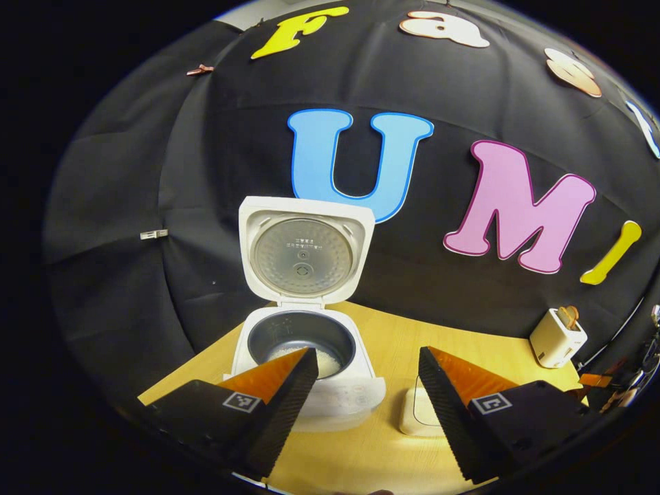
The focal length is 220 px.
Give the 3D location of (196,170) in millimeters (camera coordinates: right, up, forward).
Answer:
(-463, 292, 603)

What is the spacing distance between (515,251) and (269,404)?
22.28 inches

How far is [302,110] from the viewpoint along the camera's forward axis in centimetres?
43.9

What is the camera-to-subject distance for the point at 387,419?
310 mm

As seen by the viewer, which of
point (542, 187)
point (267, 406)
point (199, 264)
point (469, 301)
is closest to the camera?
point (267, 406)

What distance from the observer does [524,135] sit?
262 mm

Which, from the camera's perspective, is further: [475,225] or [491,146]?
[475,225]

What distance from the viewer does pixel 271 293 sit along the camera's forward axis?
45.7 centimetres

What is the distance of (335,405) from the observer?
0.214m

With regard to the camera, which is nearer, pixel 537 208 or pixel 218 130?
pixel 537 208

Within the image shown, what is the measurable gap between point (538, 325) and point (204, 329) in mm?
1252

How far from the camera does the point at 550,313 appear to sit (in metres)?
0.401

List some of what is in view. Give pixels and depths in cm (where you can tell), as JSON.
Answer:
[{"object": "dark inner pot", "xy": [295, 337], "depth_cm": 47.9}, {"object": "toaster", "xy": [557, 337]}, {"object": "white rice cooker", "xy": [343, 392], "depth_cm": 23.6}]

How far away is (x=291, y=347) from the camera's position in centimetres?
46.7

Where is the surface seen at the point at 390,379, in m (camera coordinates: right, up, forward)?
(0.132, -0.363, 0.431)

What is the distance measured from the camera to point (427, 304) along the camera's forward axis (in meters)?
0.577

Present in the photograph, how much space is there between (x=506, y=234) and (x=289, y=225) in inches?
18.19

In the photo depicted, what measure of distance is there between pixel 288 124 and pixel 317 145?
0.362ft
